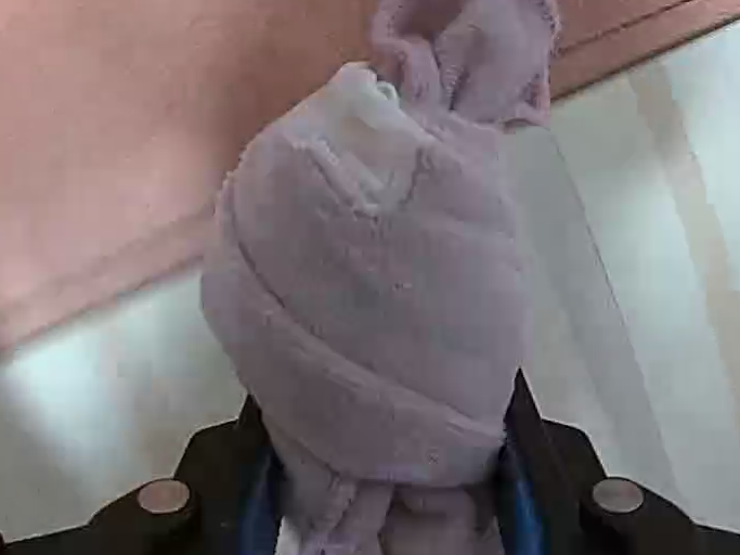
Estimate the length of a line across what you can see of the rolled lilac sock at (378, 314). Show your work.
True size ≈ 4.7 cm
Endpoints: (204, 308), (522, 320)
Size in the image = sqrt((522 - 204)^2 + (320 - 308)^2) = 318 px
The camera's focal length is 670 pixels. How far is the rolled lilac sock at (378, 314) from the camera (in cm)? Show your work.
Depth = focal length * true size / size in the image = 670 * 4.7 / 318 = 9.9 cm
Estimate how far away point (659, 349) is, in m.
0.177
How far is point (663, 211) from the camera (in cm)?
17.4
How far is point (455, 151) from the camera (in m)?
0.094
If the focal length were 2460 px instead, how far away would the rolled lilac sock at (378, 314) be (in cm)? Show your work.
Depth = focal length * true size / size in the image = 2460 * 4.7 / 318 = 36.4 cm
